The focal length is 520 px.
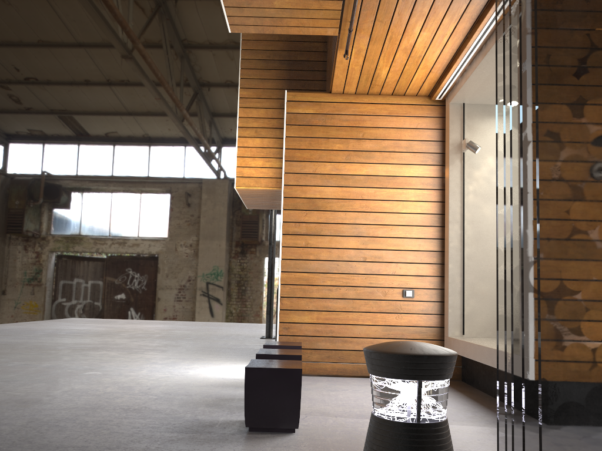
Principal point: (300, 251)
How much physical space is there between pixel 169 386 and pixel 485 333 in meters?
3.15

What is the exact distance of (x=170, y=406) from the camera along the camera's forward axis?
12.5 ft

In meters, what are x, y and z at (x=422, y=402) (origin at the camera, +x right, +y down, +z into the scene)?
(0.33, 0.41, 1.40)

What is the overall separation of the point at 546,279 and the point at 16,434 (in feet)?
9.79

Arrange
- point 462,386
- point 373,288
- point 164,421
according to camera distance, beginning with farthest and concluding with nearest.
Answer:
point 373,288 → point 462,386 → point 164,421

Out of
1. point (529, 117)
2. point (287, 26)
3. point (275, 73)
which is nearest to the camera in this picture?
point (529, 117)

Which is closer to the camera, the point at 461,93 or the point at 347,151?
the point at 461,93

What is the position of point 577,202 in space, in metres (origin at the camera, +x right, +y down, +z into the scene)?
(0.56, -0.10, 1.06)

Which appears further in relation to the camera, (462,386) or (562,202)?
(462,386)

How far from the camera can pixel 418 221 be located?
5.58 m

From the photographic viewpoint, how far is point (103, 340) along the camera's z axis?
875 centimetres

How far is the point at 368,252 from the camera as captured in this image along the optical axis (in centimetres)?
556

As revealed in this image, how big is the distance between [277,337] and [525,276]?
4491 millimetres

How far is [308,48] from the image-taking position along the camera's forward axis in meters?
6.99

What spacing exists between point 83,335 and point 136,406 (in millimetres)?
6591

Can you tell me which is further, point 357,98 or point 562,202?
point 357,98

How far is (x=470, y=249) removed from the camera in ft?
17.6

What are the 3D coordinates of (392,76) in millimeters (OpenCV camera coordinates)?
(920, -1762, 5241)

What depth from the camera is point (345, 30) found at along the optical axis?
14.3 feet

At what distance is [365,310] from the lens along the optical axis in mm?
5500

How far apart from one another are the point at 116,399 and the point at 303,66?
193 inches

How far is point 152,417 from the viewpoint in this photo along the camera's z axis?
3439mm

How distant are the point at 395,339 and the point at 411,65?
9.04 feet
